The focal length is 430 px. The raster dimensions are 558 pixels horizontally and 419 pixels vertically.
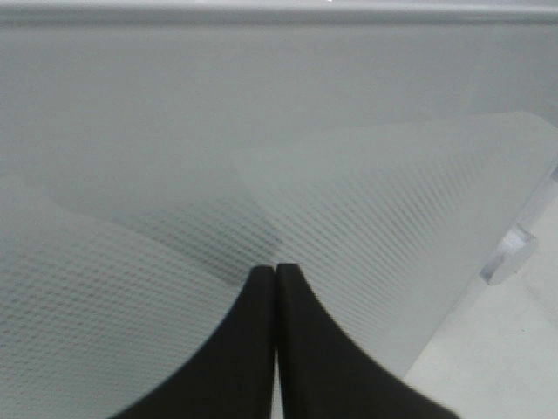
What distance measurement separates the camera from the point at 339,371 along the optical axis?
70mm

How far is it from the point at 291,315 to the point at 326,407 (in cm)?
3.0

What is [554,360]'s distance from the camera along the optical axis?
339 millimetres

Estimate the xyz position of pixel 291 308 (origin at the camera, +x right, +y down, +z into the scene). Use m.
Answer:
(0.003, 0.025, 0.092)

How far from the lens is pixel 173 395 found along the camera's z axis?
0.063 meters

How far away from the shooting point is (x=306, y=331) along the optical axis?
0.274 ft

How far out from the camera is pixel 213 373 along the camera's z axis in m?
0.070

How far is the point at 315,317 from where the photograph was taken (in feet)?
0.291

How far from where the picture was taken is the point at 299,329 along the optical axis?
8.4 centimetres

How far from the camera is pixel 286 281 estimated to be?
0.343ft

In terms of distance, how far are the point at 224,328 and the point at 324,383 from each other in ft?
0.086

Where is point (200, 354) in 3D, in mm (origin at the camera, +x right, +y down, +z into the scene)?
(-13, 29, 76)

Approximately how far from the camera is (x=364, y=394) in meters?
0.063

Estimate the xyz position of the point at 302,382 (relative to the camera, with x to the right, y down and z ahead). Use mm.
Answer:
(4, 30, 68)
